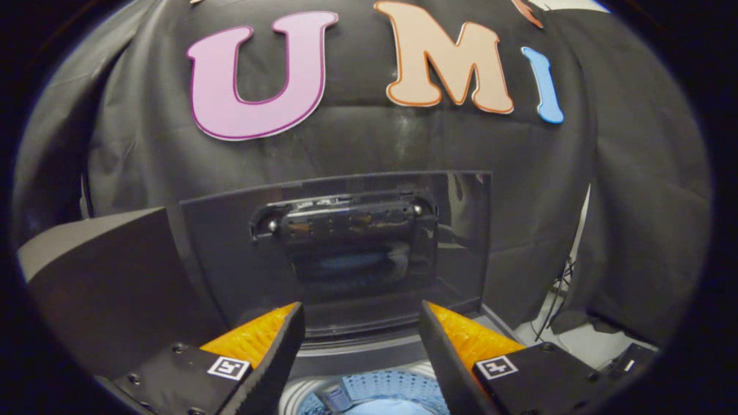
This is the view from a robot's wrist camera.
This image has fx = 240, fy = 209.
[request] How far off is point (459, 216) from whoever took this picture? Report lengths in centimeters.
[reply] 27.6 centimeters
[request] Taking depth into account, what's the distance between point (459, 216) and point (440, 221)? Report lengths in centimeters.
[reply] 2.8 centimeters
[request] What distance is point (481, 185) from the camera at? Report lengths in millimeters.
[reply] 270 millimeters
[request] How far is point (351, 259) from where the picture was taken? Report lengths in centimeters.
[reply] 26.5 centimeters
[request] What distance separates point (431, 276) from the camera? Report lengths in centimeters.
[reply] 29.1 centimeters
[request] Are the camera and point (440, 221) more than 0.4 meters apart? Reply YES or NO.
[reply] NO
